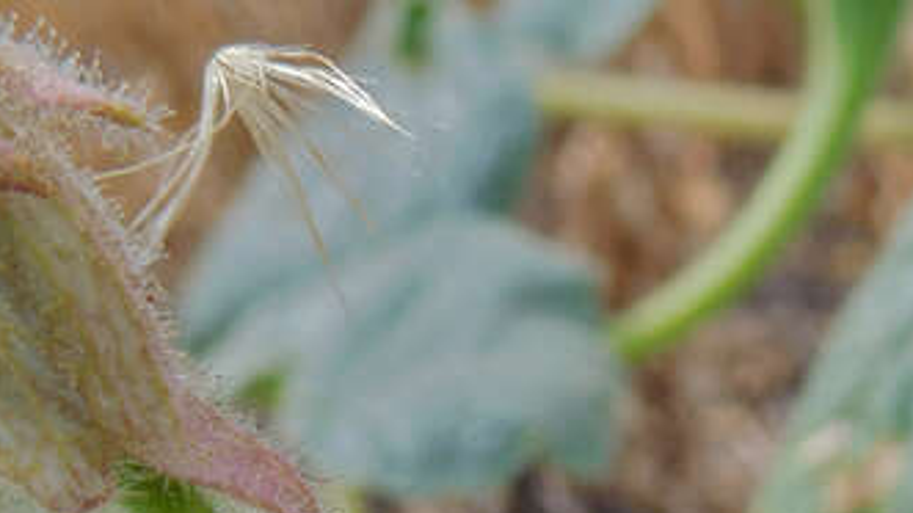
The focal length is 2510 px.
Depth of the white feathery seed located at x=266, y=122 from the viewer?
=> 0.098 m
distance camera the point at x=64, y=445
=> 0.088 m
Depth to the point at x=28, y=97, please.
=> 0.089 m
How far does the point at x=6, y=310 lie from the point of view of this shot?
=> 0.088 m
How much is the distance from the point at x=64, y=445 to the white feathery seed located at x=266, y=122?
=> 0.018 m
From this vantage point, how far off is the point at x=97, y=230?
=> 0.089 m
